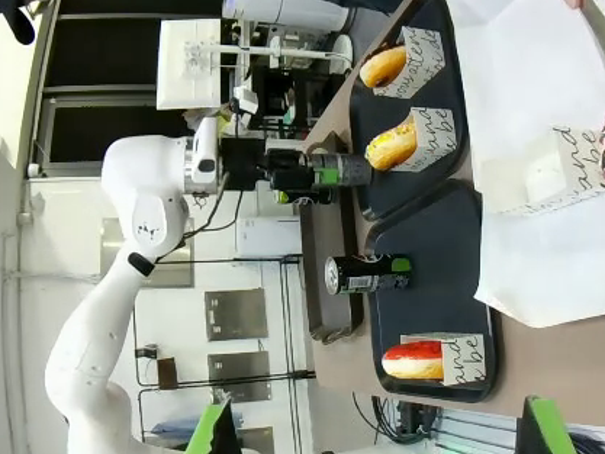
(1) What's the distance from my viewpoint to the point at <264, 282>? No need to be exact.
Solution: 3.9 metres.
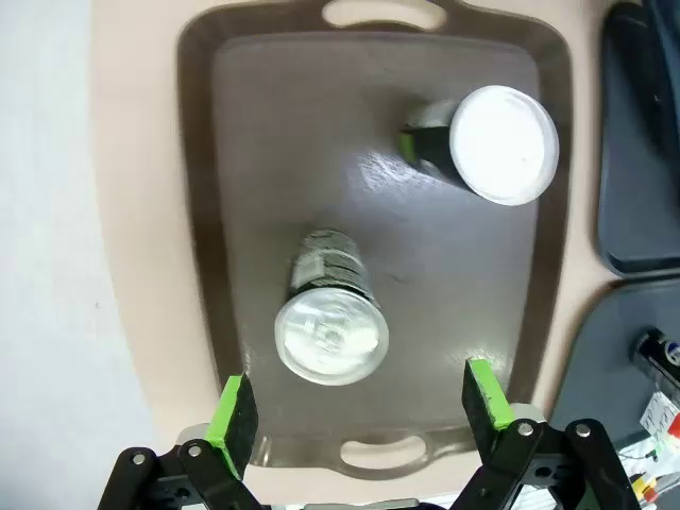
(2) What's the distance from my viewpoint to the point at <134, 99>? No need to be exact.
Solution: 0.2 metres.
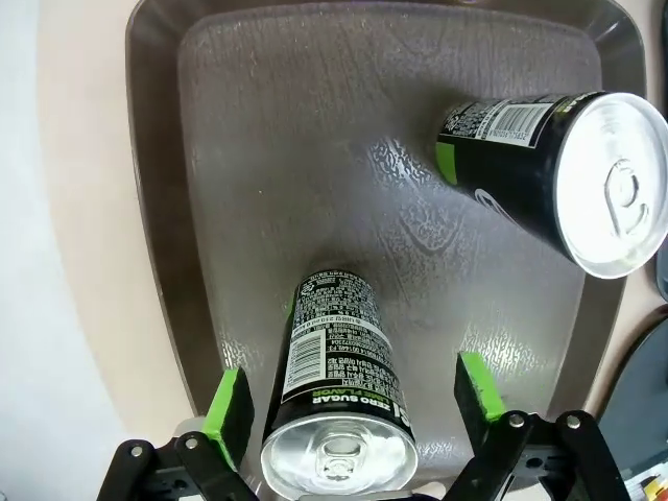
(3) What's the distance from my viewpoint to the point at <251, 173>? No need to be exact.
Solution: 0.2 metres.
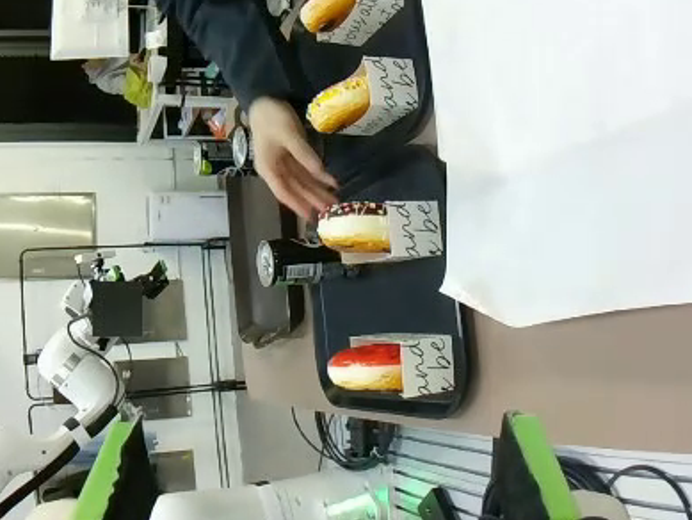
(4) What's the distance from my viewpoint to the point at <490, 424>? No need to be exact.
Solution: 0.5 metres.
